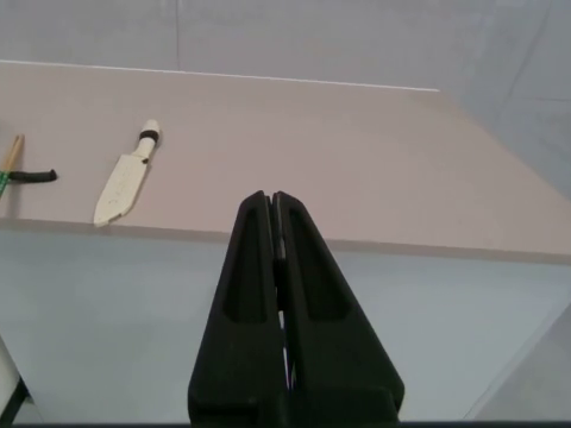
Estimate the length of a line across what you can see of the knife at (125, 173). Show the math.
Physical span ≈ 4.2 cm
Endpoints: (114, 168), (143, 182)
Apparent span = sqrt((143 - 114)^2 + (182 - 168)^2) = 32 px
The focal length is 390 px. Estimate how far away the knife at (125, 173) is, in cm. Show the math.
Distance = focal length * physical span / apparent span = 390 * 4.2 / 32 = 51.2 cm
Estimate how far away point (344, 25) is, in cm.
89.4
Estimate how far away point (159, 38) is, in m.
0.907
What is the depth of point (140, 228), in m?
0.450
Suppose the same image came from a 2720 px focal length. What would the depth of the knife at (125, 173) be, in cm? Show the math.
Distance = focal length * physical span / apparent span = 2720 * 4.2 / 32 = 357.0 cm
